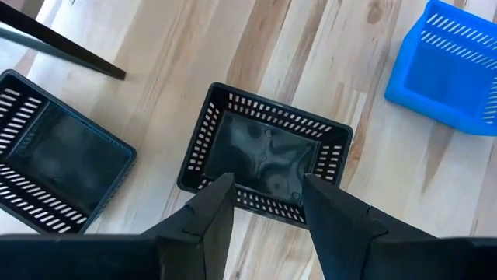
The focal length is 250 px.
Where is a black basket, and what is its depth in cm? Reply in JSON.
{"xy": [259, 140], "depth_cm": 31.1}
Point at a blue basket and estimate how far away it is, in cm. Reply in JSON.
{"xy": [443, 84], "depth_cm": 32.9}
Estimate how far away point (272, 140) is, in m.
0.312
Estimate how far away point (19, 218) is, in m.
0.239
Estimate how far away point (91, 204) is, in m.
0.292
